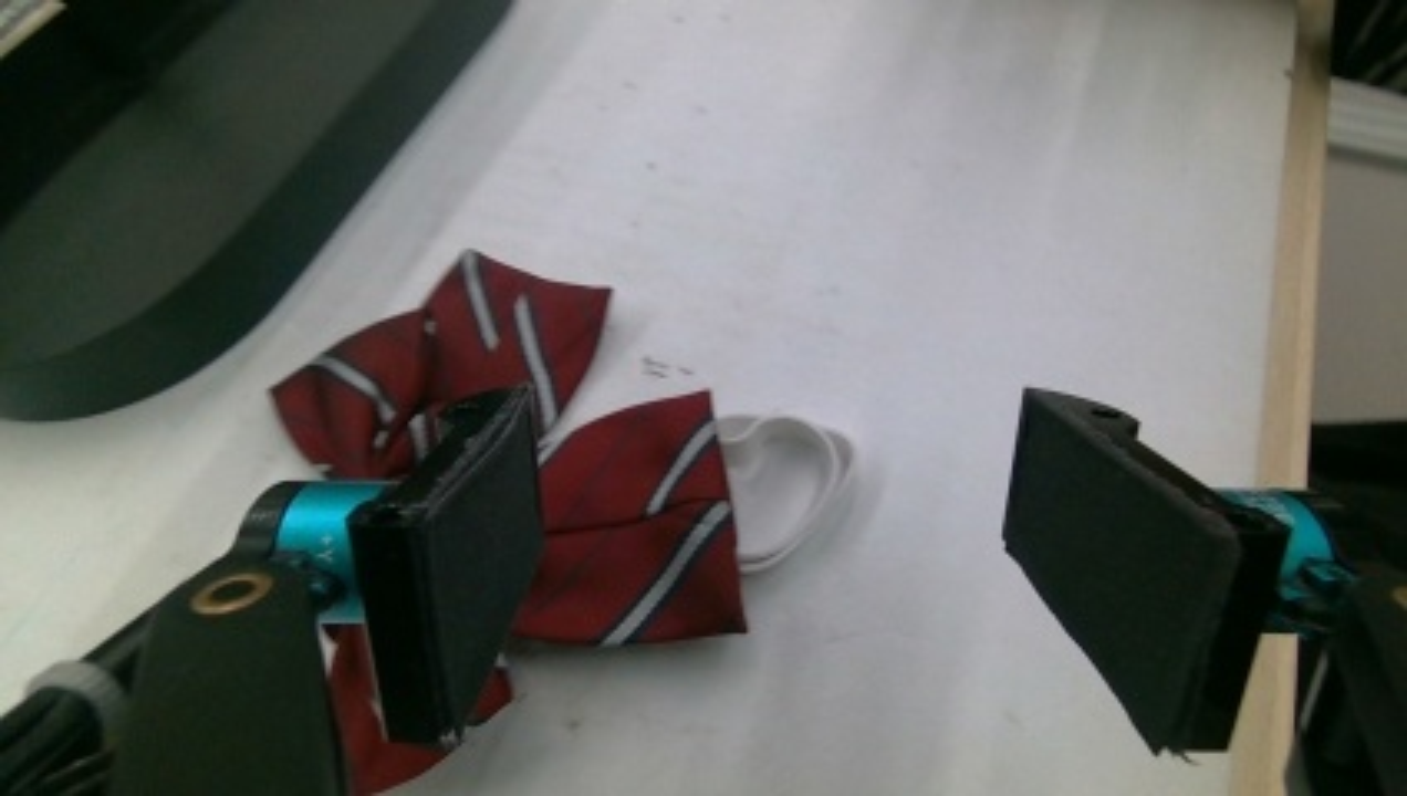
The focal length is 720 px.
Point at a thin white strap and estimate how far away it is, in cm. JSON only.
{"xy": [748, 436], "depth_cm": 19.2}
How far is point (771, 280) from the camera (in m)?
0.229
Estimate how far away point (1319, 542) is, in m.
0.074
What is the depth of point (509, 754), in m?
0.173
